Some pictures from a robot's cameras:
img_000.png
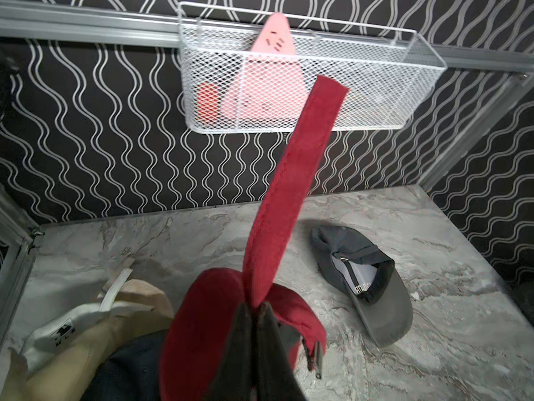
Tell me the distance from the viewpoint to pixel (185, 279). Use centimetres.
Looks like 47.4 centimetres.
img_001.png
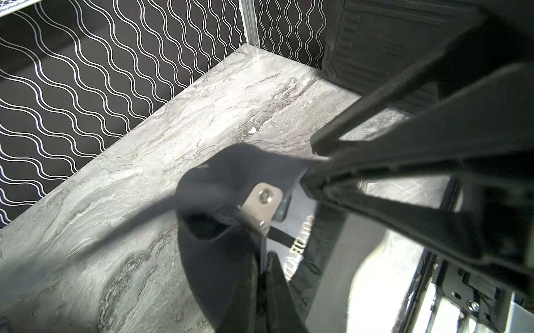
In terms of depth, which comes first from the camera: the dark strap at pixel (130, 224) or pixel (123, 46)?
The nearer one is the dark strap at pixel (130, 224).
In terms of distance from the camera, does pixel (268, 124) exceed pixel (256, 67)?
No.
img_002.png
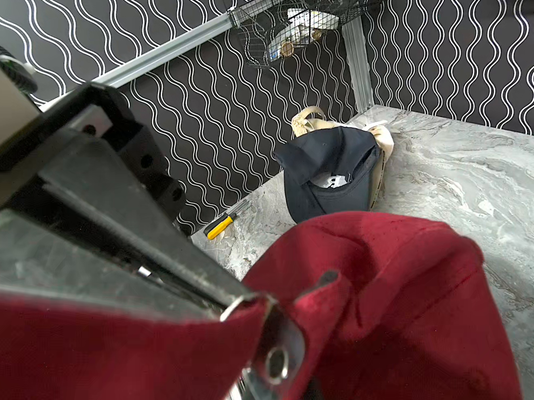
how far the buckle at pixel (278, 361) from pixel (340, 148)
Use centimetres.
That's roughly 54.6 centimetres.
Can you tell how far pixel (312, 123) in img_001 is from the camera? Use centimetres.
The depth is 47.1 centimetres.
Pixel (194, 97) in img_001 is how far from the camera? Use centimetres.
That's 58.8 centimetres.
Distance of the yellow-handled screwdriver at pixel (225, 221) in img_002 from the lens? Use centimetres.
71.4 centimetres.
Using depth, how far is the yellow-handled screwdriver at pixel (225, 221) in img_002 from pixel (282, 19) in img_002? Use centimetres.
approx 50.9 centimetres
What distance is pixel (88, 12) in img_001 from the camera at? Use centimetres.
Around 39.2 centimetres.
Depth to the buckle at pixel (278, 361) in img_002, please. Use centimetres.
I'd say 6.3 centimetres.
